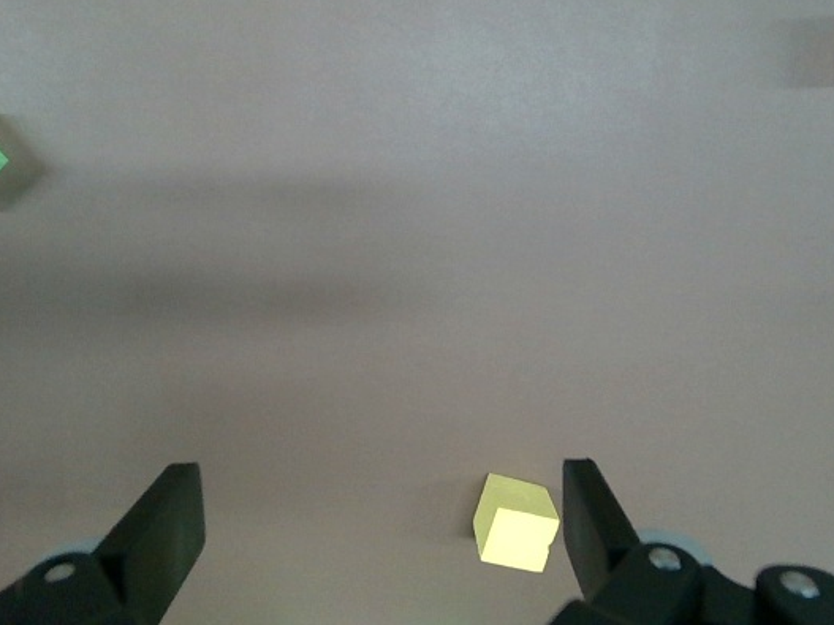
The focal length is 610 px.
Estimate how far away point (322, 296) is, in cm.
57.8
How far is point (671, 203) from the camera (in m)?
0.573
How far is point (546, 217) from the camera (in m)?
0.571
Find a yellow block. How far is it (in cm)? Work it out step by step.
Location: (515, 521)
Opposite edges: (504, 567), (526, 481)
Apparent span = √((526 − 504)² + (567 − 481)²) = 89 px
True span ≈ 8.2 cm
Depth = focal length × true span ÷ apparent span = 610 × 8.2 ÷ 89 = 56.2 cm
